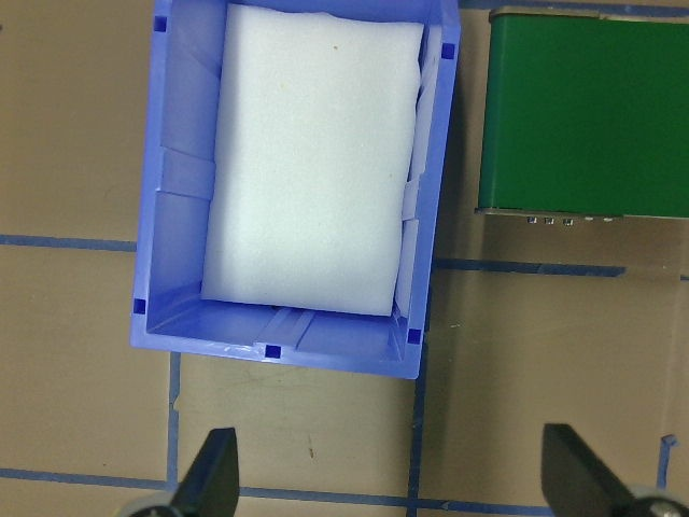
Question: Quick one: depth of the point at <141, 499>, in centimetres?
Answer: 49.3 cm

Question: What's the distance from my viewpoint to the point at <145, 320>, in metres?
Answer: 0.339 m

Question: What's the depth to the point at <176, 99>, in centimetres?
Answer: 35.1 cm

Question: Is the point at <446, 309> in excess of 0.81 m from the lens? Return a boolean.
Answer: False

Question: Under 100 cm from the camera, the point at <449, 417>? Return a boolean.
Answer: True

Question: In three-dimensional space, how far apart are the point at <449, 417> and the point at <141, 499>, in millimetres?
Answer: 314 mm

